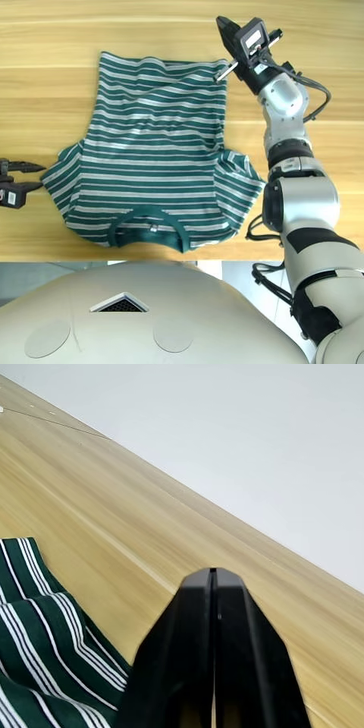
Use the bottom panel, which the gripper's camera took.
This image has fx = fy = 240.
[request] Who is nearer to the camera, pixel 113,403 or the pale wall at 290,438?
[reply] Looks like the pale wall at 290,438.
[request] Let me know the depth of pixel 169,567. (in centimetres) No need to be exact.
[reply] The camera is 34 cm from pixel 169,567.
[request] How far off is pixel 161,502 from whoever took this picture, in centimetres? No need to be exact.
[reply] Roughly 54 cm from the viewpoint.
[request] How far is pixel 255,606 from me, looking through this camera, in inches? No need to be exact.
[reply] Roughly 3 in from the viewpoint.
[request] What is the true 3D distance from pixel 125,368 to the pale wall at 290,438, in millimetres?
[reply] Around 470 mm.
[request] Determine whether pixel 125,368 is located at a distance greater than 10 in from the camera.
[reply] Yes.
